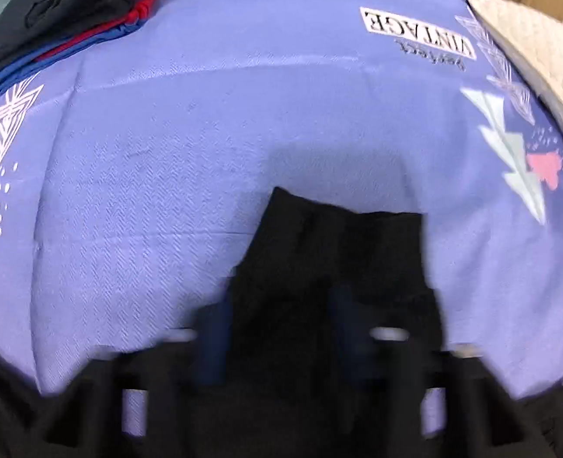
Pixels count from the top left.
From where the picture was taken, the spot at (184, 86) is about 15.8cm away.
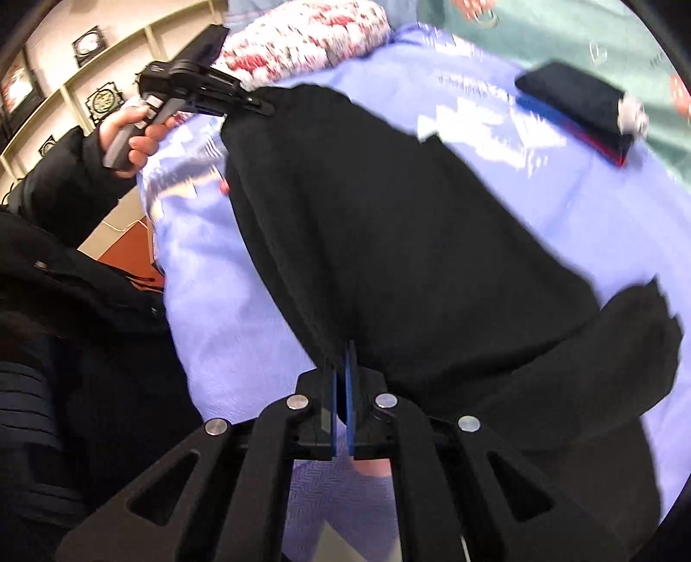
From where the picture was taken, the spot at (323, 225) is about 18.6cm away.
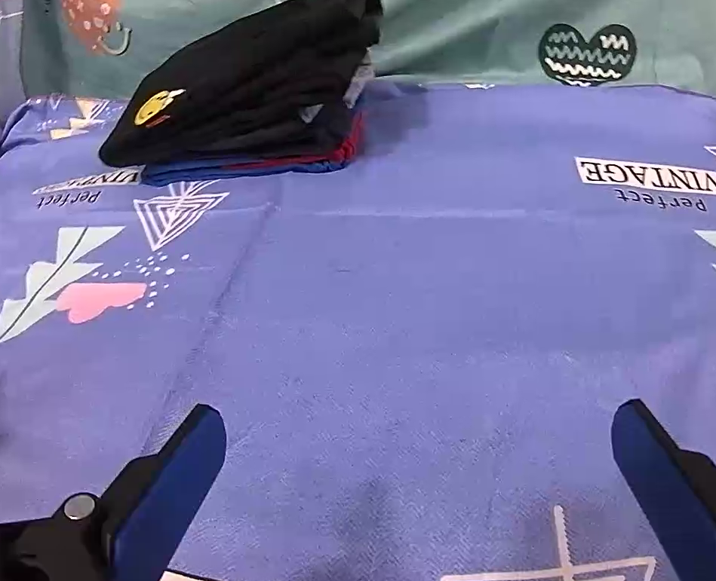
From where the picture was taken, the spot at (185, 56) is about 43.2cm away.
